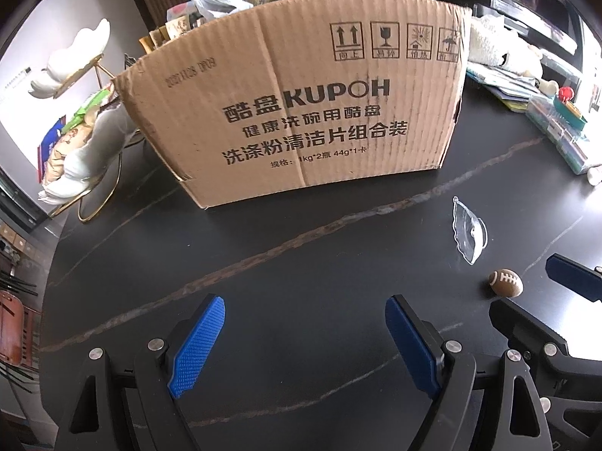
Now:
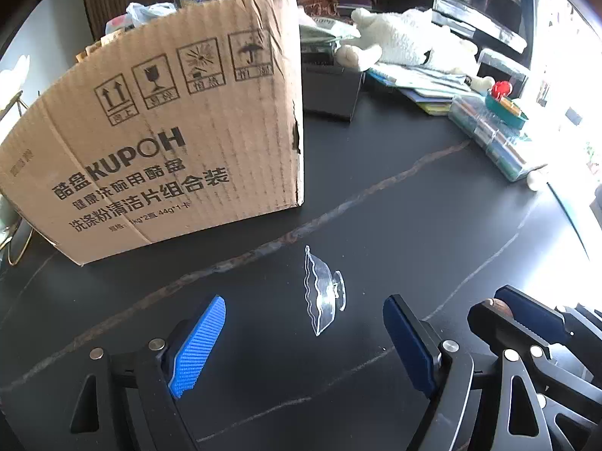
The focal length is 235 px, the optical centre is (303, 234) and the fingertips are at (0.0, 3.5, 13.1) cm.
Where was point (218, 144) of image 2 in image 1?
[411, 102]
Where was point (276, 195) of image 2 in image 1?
[429, 155]
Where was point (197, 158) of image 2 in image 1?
[392, 109]
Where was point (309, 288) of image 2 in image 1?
[458, 228]
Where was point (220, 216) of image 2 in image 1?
[382, 166]
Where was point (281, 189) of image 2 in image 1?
[435, 150]
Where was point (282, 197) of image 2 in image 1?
[432, 158]
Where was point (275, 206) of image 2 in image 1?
[424, 164]
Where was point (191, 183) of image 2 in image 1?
[378, 129]
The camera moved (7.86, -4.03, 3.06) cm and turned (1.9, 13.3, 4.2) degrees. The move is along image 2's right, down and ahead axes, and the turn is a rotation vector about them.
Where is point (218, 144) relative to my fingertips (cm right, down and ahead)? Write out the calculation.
Same point in image 1: (411, 102)
Lens distortion: too large to triangulate
Estimated depth ≈ 11.1 cm
Right of the camera ≈ -4.5 cm
Down from the camera ≈ -4.7 cm
Offset = (right, down, depth) − fingertips = (-4.5, -4.7, 11.1) − (0.0, 3.5, 13.1) = (-4.5, -8.2, -2.0) cm
Between the fingers? no
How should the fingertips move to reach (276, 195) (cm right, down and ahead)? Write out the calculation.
Same point in image 1: (429, 155)
Lens distortion: too large to triangulate
Estimated depth ≈ 16.3 cm
Right of the camera = (x − centre x) × depth ÷ focal length = (276 − 303) × 16.3 ÷ 235 = -1.9 cm
Down from the camera = (y − centre y) × depth ÷ focal length = (195 − 234) × 16.3 ÷ 235 = -2.7 cm
Offset = (right, down, depth) − fingertips = (-1.9, -2.7, 16.3) − (0.0, 3.5, 13.1) = (-1.9, -6.2, 3.2) cm
Between the fingers? no
